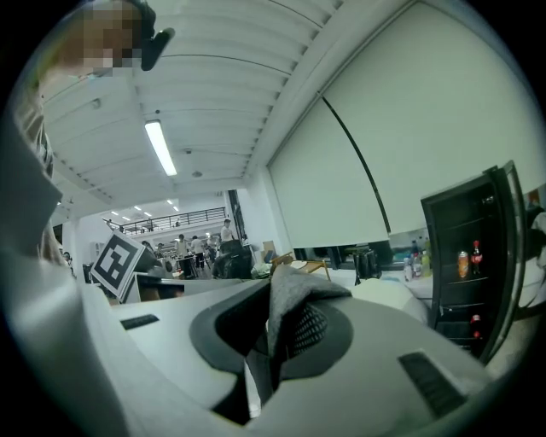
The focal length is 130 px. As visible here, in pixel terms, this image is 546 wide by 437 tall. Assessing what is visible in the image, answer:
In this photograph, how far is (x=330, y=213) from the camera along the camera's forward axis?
1.50 m

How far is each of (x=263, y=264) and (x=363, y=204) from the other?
6.604 ft

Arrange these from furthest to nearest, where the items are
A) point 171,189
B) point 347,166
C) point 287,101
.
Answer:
point 171,189 → point 287,101 → point 347,166

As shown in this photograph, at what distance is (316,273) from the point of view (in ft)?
5.63

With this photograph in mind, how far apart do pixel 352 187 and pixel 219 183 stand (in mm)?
3046

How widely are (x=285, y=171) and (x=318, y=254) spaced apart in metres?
1.76

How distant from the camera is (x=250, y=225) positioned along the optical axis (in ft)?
12.47

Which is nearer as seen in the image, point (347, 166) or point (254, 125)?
point (347, 166)

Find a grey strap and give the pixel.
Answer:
(290, 287)

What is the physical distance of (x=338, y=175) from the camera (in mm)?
1302

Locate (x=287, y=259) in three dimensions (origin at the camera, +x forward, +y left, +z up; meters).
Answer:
(1.769, -0.190, -0.601)

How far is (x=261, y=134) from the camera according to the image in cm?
205.2

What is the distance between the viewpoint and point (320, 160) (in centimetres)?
147.0

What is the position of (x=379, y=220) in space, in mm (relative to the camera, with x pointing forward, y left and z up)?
(997, -964, -37)

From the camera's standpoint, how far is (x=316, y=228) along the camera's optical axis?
5.772ft

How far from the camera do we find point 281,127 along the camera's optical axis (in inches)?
67.43

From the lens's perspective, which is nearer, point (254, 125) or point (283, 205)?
point (254, 125)

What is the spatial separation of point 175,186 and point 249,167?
1.90 m
